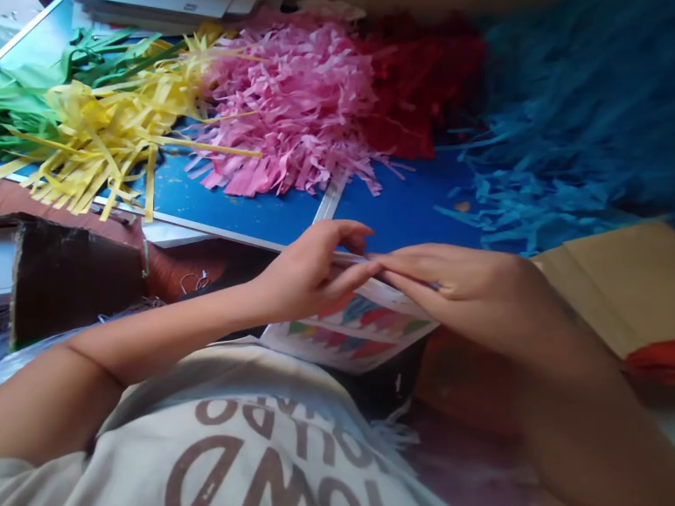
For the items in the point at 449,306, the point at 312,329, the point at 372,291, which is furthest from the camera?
the point at 312,329

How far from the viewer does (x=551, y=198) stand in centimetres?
46.0

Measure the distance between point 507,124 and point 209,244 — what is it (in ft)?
2.523

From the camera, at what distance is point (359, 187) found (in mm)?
402

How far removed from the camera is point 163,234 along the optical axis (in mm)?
722

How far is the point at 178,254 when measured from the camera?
0.782 meters

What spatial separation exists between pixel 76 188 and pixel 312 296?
351 millimetres

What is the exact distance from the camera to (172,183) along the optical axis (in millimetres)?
324

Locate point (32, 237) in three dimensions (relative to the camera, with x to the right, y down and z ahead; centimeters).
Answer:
(-48.2, -2.7, 33.8)

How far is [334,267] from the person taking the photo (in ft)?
0.804

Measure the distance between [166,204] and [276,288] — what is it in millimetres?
238

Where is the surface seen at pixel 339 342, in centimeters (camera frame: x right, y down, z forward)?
(-0.2, 13.4, 33.9)

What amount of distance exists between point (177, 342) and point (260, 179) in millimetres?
273

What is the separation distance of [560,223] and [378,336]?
32.9 cm

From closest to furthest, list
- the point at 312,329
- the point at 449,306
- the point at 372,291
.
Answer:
1. the point at 449,306
2. the point at 372,291
3. the point at 312,329

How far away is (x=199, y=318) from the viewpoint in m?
0.225

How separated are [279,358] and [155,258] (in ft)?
2.091

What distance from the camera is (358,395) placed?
0.410 meters

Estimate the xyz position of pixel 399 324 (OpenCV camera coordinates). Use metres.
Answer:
(0.054, 0.089, 0.295)

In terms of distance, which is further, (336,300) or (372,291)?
(372,291)

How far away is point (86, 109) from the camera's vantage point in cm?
26.0
